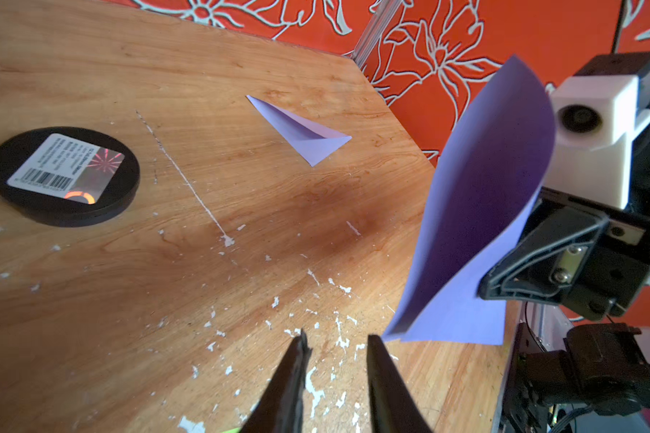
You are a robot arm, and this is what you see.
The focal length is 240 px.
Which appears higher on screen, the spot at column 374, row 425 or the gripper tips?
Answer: the gripper tips
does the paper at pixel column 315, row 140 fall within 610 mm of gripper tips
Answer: yes
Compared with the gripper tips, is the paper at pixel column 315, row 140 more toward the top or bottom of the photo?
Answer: top
